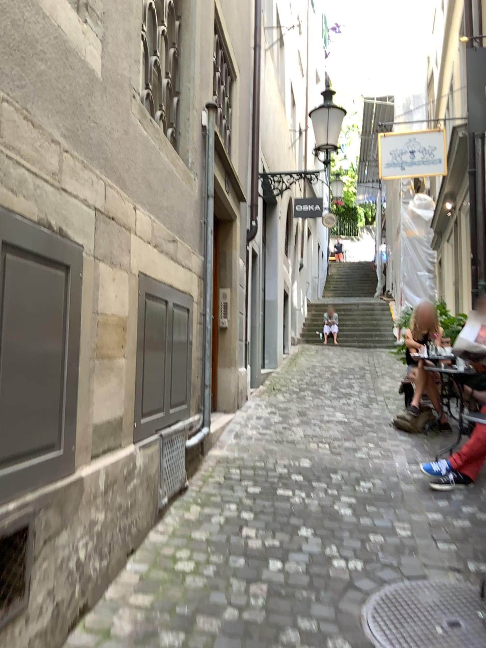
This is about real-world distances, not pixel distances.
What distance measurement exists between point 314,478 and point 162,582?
65.9 inches

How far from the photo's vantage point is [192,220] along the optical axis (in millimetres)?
3891

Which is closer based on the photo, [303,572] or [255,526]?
[303,572]

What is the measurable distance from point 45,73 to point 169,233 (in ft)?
5.03

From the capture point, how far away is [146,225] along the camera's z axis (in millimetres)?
2896

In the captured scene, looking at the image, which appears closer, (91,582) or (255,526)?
(91,582)

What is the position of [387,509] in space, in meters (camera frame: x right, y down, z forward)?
(0.88, 1.15, 3.31)

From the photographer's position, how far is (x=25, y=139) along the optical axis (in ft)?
5.56

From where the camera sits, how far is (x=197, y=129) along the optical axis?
13.9 feet

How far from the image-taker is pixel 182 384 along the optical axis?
364 cm

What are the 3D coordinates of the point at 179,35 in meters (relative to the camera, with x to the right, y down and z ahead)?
(-0.47, -2.09, 3.92)

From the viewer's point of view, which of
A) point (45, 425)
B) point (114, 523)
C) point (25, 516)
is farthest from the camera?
point (114, 523)

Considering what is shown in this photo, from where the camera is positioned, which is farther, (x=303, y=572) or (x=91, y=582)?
(x=303, y=572)

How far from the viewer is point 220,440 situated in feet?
15.2

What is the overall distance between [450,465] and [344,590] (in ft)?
5.24

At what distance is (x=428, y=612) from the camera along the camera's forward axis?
7.37 feet

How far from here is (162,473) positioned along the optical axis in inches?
121

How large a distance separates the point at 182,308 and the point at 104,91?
5.36ft

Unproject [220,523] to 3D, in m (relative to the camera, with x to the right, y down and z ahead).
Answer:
(-0.13, 1.12, 2.99)

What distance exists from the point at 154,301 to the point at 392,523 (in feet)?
6.15

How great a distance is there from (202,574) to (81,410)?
38.6 inches

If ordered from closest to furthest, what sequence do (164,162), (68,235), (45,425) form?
(45,425), (68,235), (164,162)

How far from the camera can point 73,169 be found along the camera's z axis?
2.03m
